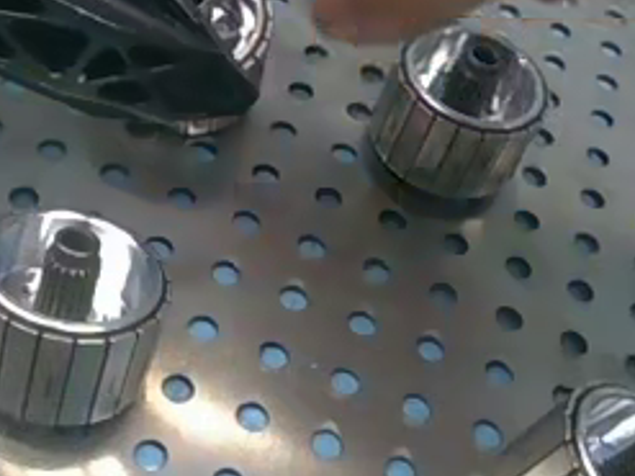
The real width of the metal roller near (466, 99) is roughly 33 millimetres.
From the viewpoint of this photo, the metal roller near (466, 99) is 222 millimetres away.
